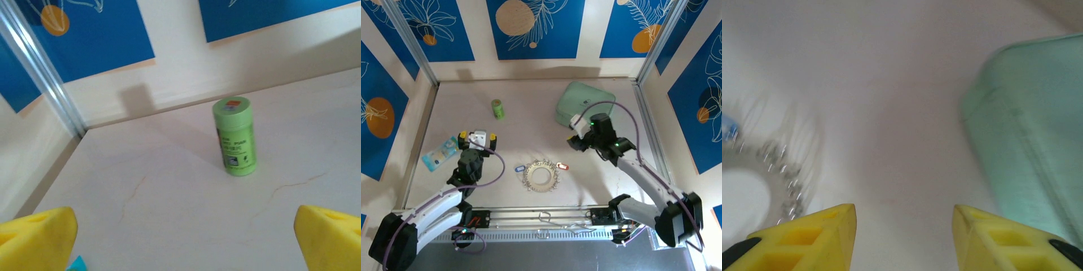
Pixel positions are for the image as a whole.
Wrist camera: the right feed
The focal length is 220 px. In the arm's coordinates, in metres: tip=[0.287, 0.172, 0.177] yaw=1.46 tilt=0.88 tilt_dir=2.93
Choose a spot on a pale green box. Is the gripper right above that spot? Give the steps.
Pale green box: at (1032, 158)
Spot straight below the gripper: (885, 224)
Error right in the picture ≈ 0.131 m
Error up in the picture ≈ 0.057 m
Picture right, in the arm's axes = (cos(yaw), sin(yaw)) = (cos(1.46), sin(1.46)) = (0.111, 0.994)
Picture up, in the arm's axes = (-sin(yaw), cos(yaw)) = (-0.994, 0.111)
Move = error right · picture right + error up · picture up = 0.131 · (0.111, 0.994) + 0.057 · (-0.994, 0.111) = (-0.042, 0.137) m
New position = tip + move = (0.287, 0.172) + (-0.042, 0.137) = (0.245, 0.309) m
Length of the move = √((-0.042)² + 0.137²) = 0.143 m
Lined up (within 0.02 m)? 0.143 ≥ 0.02, so no
